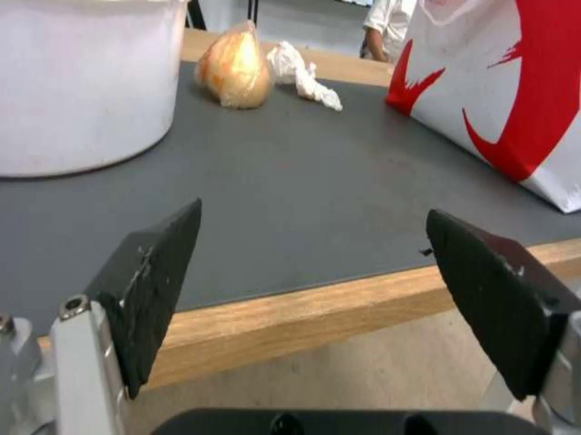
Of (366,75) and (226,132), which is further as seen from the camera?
(366,75)

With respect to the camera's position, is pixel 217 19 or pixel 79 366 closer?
pixel 79 366

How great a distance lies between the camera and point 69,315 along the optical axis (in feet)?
0.233

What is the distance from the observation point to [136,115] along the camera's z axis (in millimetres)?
209

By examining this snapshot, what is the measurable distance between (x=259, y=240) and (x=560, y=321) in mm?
147

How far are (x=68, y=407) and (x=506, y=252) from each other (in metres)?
0.115

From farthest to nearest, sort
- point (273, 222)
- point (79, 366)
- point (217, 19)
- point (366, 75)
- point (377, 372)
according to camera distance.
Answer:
point (217, 19) → point (377, 372) → point (366, 75) → point (273, 222) → point (79, 366)

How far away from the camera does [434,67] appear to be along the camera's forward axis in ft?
1.293

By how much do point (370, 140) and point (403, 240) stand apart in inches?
6.37

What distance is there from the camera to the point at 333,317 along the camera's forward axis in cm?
16.7

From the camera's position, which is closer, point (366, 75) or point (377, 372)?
point (366, 75)

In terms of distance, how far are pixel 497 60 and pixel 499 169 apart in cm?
9.8

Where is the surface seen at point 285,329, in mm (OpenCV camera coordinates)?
(-1, 45, 155)

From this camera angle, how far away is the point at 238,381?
956 millimetres

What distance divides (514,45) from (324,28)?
3.263 metres

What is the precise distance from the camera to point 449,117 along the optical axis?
0.395 meters

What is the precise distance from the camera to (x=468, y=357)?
1212 mm

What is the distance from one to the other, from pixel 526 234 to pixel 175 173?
314 millimetres

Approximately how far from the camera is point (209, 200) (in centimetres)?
20.9

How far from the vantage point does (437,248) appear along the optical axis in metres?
0.118

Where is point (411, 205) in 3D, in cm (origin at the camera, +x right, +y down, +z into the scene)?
(11.2, -0.8, 26.6)

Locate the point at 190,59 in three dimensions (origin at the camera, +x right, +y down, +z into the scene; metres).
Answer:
(-0.162, -0.196, 0.488)

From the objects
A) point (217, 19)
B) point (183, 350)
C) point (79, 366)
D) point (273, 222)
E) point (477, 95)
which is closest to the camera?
point (79, 366)
